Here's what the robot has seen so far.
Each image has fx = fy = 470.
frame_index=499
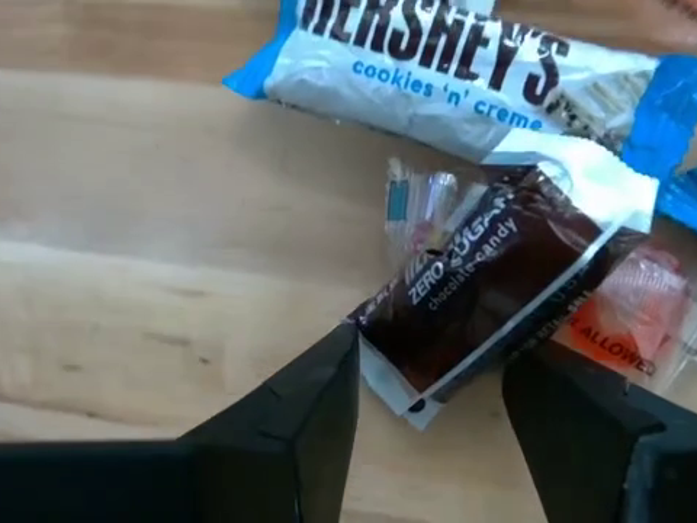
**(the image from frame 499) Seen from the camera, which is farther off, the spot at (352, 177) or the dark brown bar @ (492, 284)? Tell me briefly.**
Farther: the spot at (352, 177)

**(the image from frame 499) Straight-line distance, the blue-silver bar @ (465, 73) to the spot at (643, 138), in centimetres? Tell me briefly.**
Close to 3.6 cm.

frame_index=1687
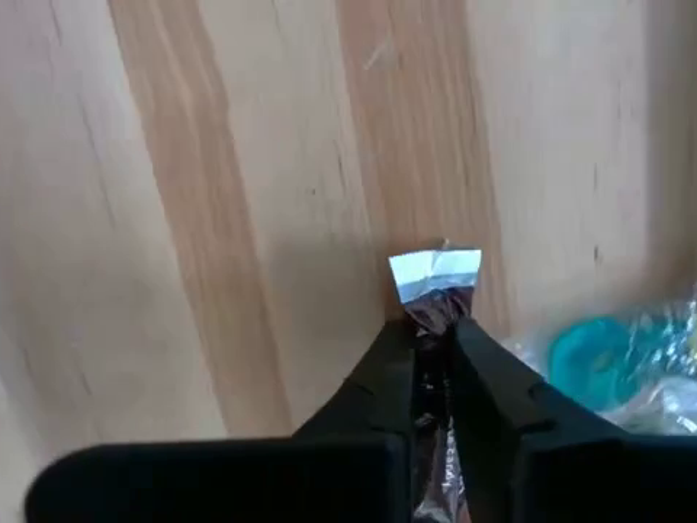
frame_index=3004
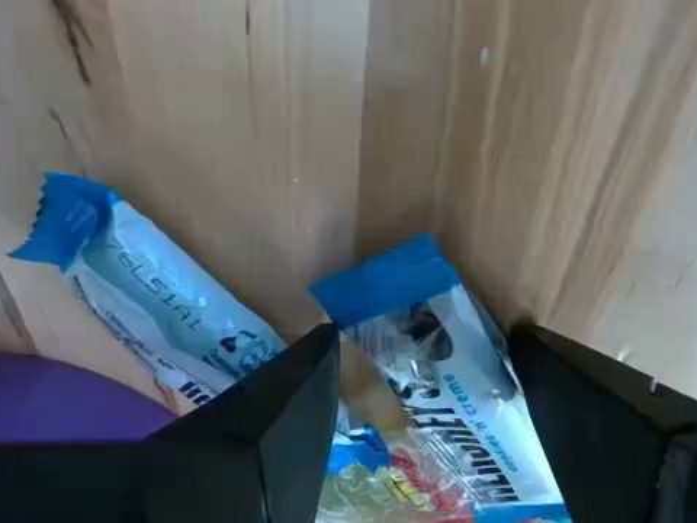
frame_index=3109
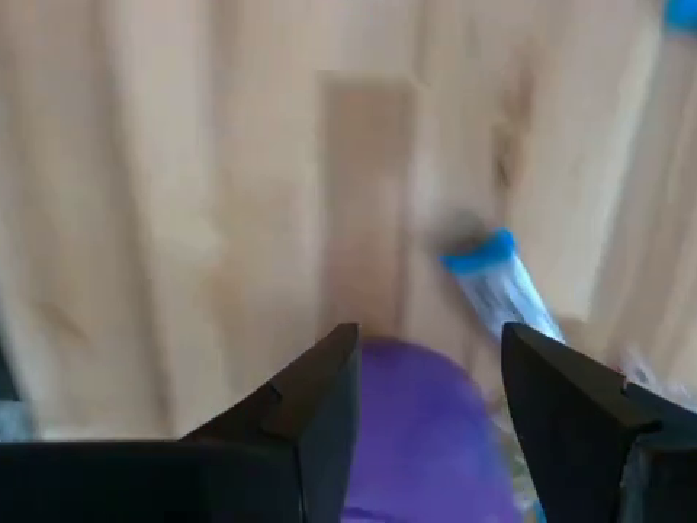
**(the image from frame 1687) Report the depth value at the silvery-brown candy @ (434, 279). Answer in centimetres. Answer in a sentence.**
The silvery-brown candy @ (434, 279) sits about 10.0 cm away.

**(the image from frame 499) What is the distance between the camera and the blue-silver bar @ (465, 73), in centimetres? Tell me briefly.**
Roughly 8.6 cm.

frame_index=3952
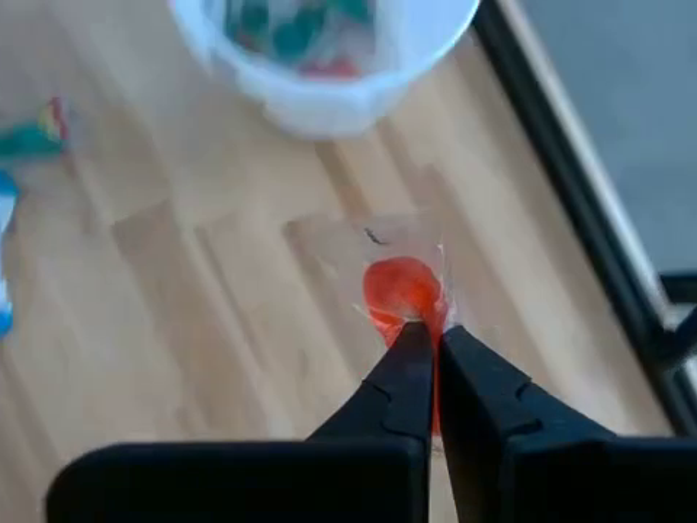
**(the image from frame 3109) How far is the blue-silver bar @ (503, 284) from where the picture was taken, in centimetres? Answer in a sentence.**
The blue-silver bar @ (503, 284) sits about 21.1 cm away.

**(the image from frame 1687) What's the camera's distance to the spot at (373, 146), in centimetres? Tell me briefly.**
9.9 cm or so.

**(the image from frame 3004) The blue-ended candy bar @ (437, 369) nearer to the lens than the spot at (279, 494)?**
no

